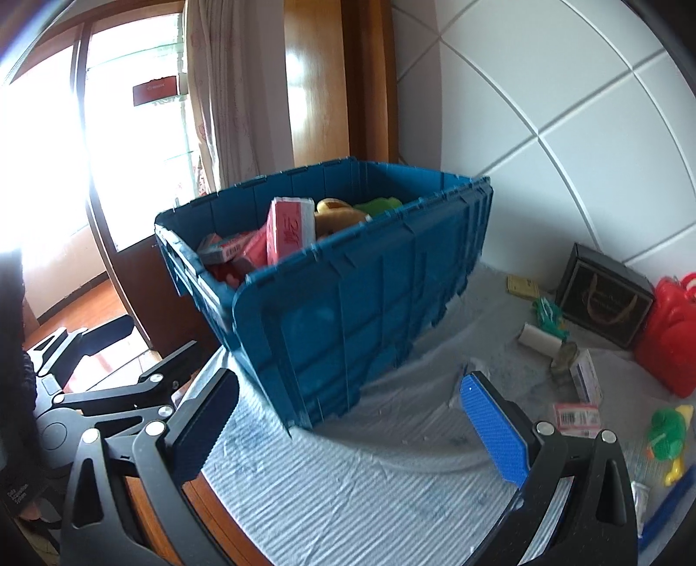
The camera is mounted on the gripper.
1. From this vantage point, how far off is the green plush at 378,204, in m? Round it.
Roughly 0.62 m from the viewpoint.
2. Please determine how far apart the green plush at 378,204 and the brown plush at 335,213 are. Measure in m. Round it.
Approximately 0.33 m.
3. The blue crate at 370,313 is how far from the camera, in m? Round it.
I'd say 0.27 m.
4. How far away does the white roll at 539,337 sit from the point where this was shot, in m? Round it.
Approximately 0.46 m.
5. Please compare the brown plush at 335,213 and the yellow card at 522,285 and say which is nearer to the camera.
It's the brown plush.
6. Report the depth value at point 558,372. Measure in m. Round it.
It's roughly 0.39 m from the lens.
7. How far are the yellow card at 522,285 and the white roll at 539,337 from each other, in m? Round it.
It comes to 0.25 m.
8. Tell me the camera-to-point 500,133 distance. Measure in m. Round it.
Roughly 0.55 m.
